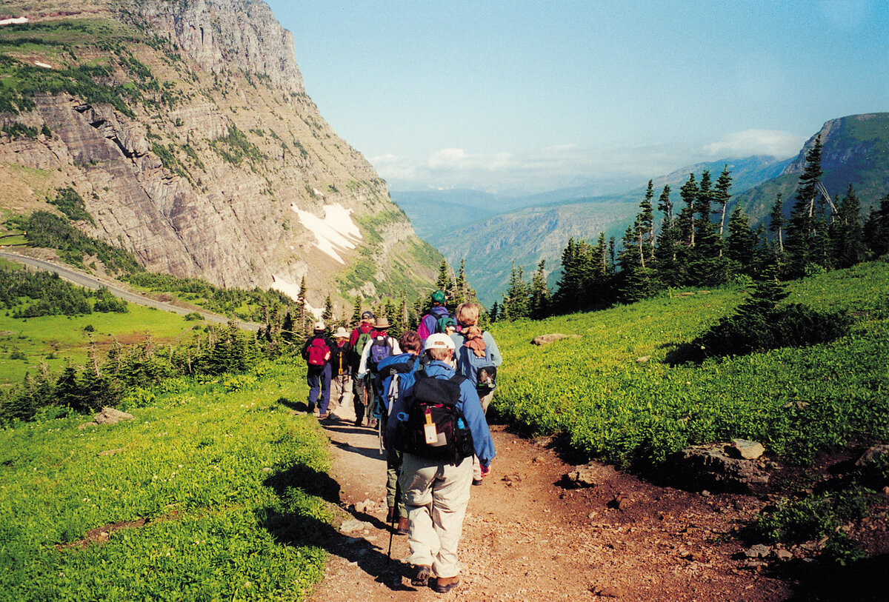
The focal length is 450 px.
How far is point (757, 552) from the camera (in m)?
6.09
